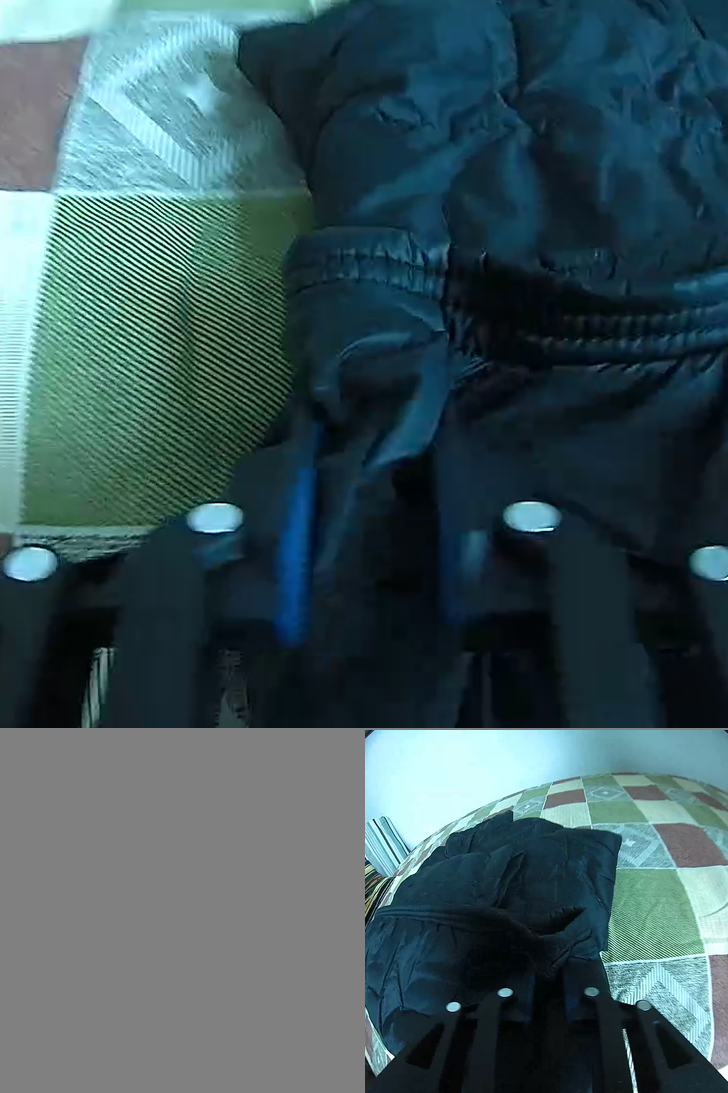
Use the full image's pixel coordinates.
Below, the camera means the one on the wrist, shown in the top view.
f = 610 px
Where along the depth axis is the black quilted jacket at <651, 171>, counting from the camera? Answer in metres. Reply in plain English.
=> It's about 0.161 m away.
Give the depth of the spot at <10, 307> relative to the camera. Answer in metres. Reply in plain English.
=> About 0.139 m from the camera.
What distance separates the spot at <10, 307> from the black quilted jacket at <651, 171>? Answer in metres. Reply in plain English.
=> Somewhere around 0.188 m.
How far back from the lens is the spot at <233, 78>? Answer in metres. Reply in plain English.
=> Maybe 0.188 m.
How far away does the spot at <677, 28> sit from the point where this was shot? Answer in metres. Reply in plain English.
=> That's 0.210 m.
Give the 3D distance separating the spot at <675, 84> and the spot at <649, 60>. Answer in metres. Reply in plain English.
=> It's about 0.016 m.
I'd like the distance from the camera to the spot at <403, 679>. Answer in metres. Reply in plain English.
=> Estimated at 0.094 m.
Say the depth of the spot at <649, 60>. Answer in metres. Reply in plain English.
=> Around 0.196 m.
